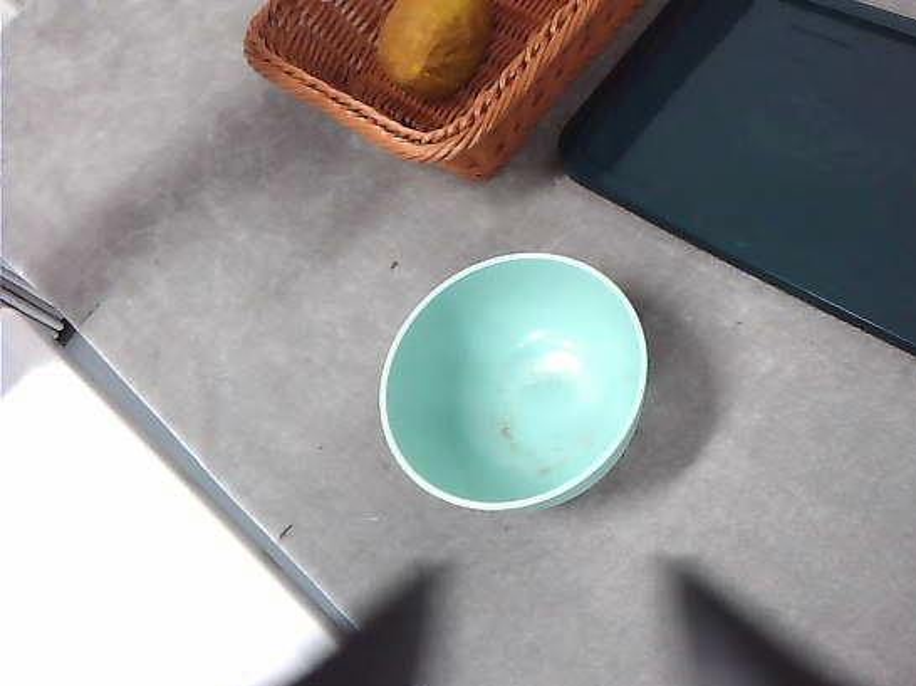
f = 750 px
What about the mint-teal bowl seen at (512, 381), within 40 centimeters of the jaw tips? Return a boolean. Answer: True
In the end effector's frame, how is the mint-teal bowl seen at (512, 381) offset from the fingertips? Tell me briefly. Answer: It's 2 centimeters left, 6 centimeters down and 25 centimeters forward.
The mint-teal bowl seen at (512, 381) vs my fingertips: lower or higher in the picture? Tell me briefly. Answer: The mint-teal bowl seen at (512, 381) is higher in the picture.
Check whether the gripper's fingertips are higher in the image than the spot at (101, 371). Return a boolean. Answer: False.
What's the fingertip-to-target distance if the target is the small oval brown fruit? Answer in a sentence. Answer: Measured from the fingertips, the small oval brown fruit is 38 centimeters away.
